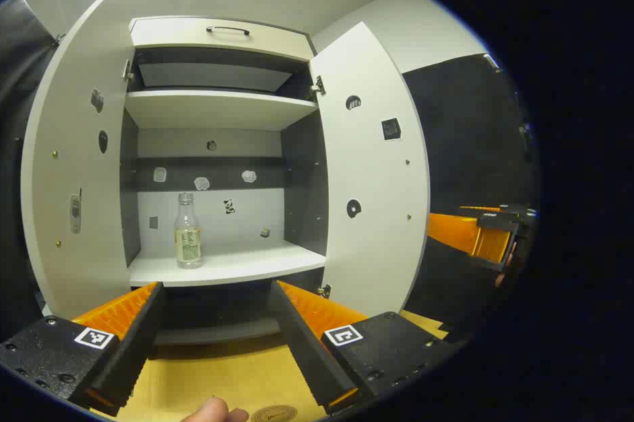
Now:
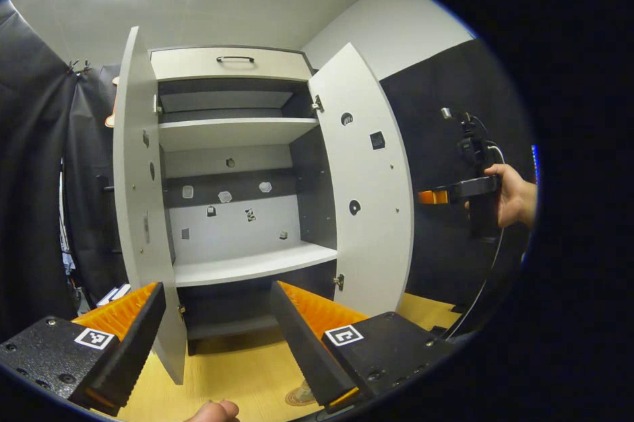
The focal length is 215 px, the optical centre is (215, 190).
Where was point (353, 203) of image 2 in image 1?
[352, 203]
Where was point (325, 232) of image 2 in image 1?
[314, 234]
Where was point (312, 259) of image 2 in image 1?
[296, 265]
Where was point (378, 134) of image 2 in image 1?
[393, 122]
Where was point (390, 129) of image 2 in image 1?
[408, 116]
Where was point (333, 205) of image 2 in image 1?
[327, 203]
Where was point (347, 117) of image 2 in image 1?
[354, 100]
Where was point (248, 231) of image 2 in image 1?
[225, 225]
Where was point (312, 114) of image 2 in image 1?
[311, 97]
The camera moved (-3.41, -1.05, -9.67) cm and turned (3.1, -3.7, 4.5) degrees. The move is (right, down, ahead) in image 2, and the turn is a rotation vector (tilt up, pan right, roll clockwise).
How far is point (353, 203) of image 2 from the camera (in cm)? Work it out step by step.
Same point in image 1: (352, 203)
Lens distortion: too large to triangulate
Depth by eye ≈ 44.5 cm
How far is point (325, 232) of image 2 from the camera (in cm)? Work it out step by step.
Same point in image 1: (314, 234)
Lens distortion: too large to triangulate
Depth by eye ≈ 59.8 cm
